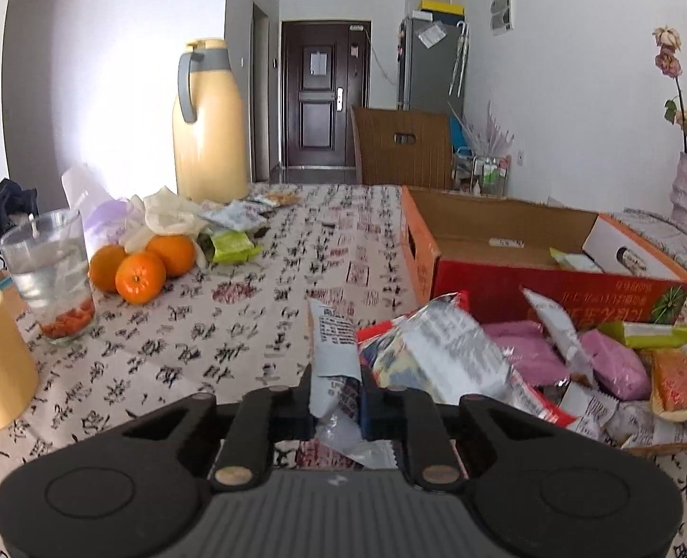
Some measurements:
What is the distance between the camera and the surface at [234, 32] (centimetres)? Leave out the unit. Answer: 225
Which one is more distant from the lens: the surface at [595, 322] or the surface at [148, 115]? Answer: surface at [148, 115]
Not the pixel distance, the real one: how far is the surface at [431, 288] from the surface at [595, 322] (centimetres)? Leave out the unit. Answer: 17
